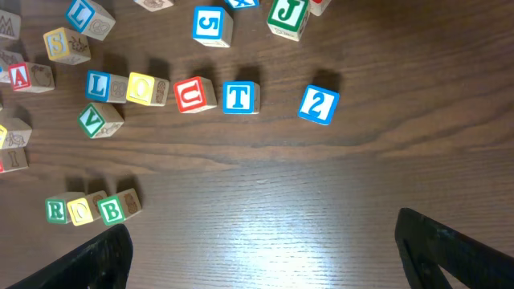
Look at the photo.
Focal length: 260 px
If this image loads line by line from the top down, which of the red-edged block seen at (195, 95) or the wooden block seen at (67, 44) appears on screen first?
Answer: the wooden block
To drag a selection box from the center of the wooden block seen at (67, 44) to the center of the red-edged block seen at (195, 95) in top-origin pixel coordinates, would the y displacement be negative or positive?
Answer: positive
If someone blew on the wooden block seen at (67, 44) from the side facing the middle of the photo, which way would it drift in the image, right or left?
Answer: left
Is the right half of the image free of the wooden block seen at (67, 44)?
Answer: yes
